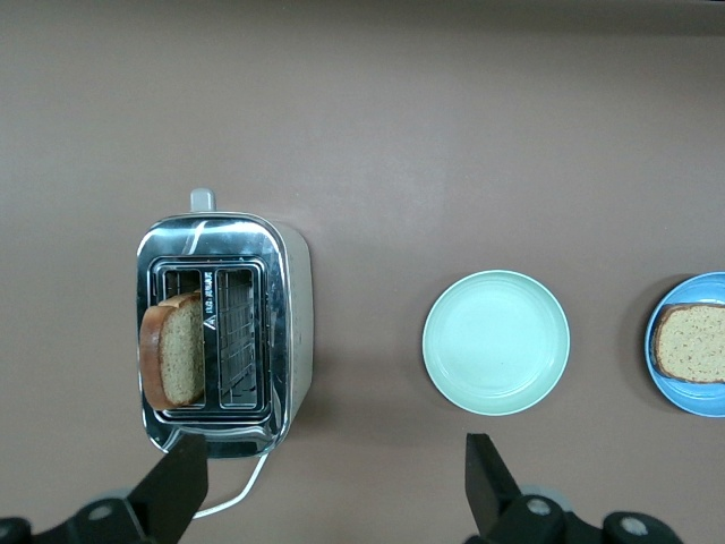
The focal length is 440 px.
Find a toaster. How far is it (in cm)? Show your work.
Location: (245, 261)
Edges: (225, 212), (225, 457)
Size in the image = 457 - 212 = 245 px
Real size ≈ 24.4 cm
Distance from the camera = focal length · real size / size in the image = 440 · 24.4 / 245 = 43.8 cm
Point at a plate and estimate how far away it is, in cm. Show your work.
Location: (496, 329)
Edges: (423, 342), (569, 342)
Size in the image = 569 - 423 = 146 px
Real size ≈ 19.7 cm
Distance from the camera = focal length · real size / size in the image = 440 · 19.7 / 146 = 59.4 cm
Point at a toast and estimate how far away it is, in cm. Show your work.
Location: (170, 334)
Edges: (168, 298), (173, 407)
Size in the image = √((173 - 168)² + (407 - 298)²) = 109 px
Real size ≈ 10.1 cm
Distance from the camera = focal length · real size / size in the image = 440 · 10.1 / 109 = 40.8 cm
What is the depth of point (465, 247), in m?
0.601
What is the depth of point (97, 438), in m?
0.627
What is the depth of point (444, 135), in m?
0.593
